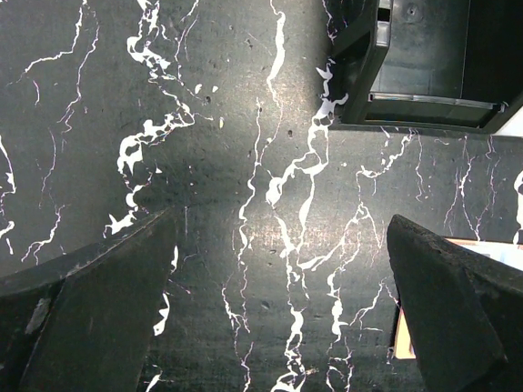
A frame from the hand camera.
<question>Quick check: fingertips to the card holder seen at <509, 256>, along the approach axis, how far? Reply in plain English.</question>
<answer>In the gripper's forward direction, the gap from the tips to the card holder seen at <509, 256> measures 6.3 cm.</answer>
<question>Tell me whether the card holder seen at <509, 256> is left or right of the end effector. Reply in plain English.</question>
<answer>Relative to the end effector, the card holder seen at <509, 256> falls on the right.</answer>
